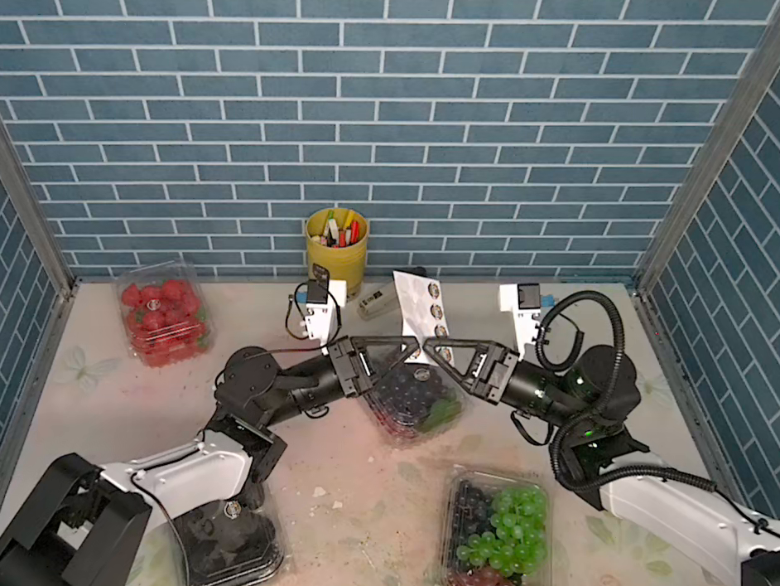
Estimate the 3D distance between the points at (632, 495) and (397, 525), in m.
0.393
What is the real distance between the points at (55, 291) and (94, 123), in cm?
39.7
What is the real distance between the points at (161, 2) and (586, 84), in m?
0.654
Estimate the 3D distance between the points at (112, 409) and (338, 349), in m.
0.556
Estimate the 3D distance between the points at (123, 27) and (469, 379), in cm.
70.4
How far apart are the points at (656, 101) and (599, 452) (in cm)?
65.3
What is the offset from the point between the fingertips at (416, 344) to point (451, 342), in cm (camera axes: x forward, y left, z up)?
-0.6, -4.1, 0.2
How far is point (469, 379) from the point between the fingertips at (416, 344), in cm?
7.3
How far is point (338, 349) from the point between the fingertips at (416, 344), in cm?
10.1
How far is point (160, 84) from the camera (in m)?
0.956
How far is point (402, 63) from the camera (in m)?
0.931
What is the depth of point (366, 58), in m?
0.922
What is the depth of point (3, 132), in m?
1.007
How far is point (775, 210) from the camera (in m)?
0.913
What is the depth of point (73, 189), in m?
1.103
